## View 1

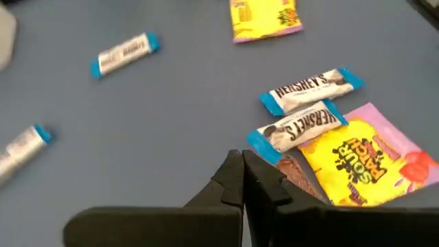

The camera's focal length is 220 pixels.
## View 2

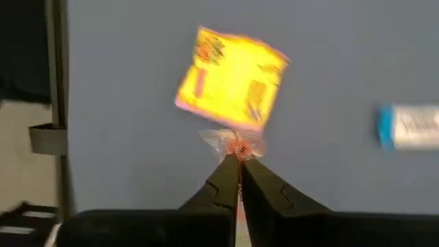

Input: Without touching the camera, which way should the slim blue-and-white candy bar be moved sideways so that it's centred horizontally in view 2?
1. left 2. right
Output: 1. left
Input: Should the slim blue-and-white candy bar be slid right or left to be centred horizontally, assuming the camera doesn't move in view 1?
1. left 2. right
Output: 2. right
